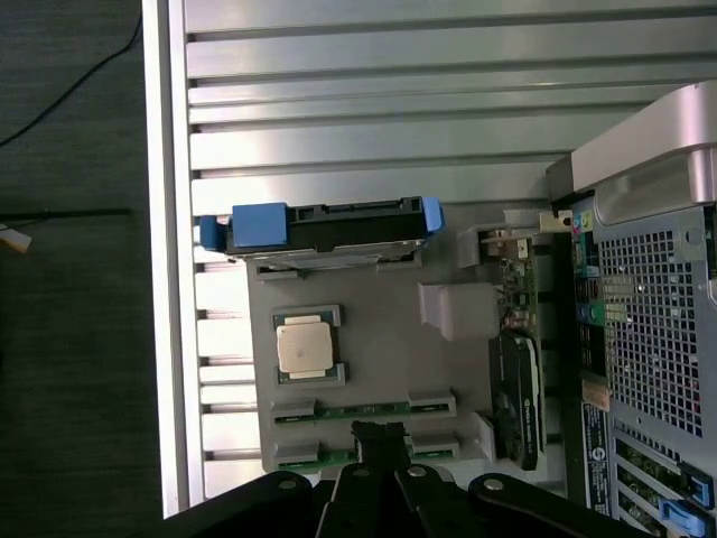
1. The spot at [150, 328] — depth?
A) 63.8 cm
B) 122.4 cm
B) 122.4 cm
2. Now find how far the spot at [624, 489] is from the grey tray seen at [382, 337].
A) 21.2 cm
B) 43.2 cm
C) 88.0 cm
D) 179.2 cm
A) 21.2 cm
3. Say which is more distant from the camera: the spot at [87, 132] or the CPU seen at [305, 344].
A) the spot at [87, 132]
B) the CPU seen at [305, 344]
A) the spot at [87, 132]
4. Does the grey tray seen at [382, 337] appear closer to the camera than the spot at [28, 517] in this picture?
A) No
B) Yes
B) Yes
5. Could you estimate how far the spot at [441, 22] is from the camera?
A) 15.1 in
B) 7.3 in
A) 15.1 in
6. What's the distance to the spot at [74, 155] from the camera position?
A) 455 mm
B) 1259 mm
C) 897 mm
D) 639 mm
B) 1259 mm
